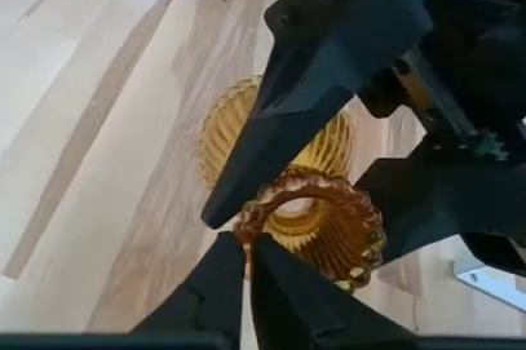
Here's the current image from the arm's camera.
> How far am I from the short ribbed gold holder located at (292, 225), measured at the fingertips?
0.6 inches
